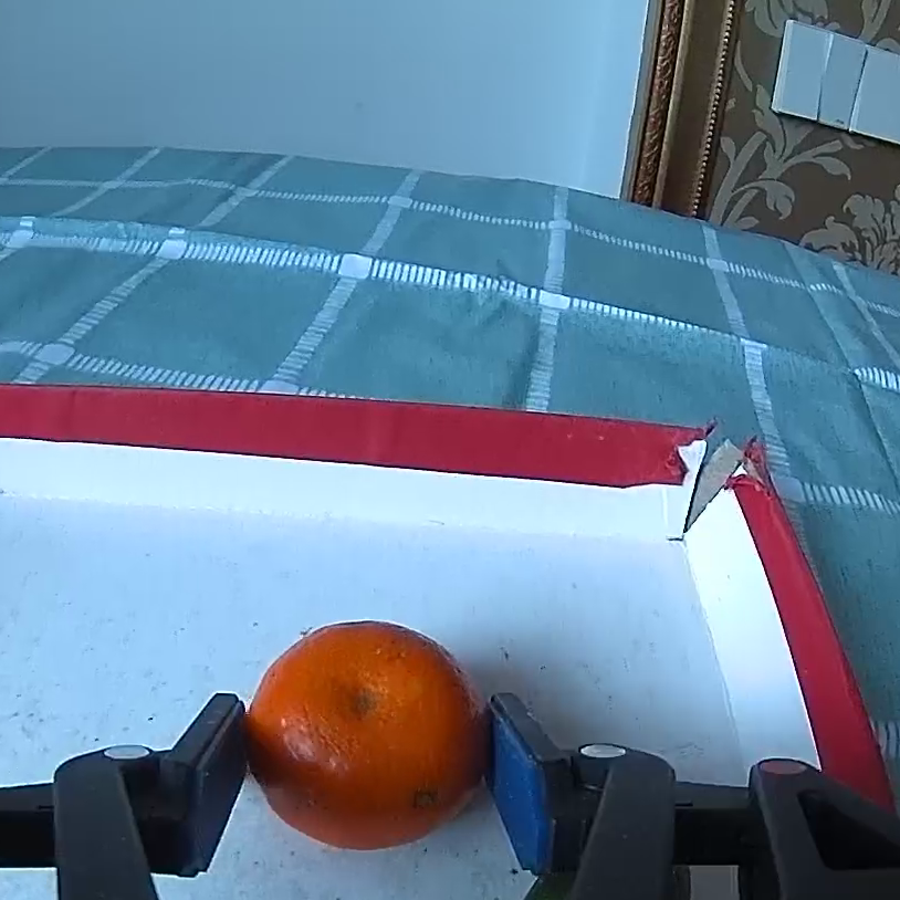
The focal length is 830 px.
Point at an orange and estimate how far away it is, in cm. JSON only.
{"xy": [370, 729], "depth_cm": 12.8}
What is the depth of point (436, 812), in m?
0.131
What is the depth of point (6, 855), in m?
0.084
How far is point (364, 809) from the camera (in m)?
0.126
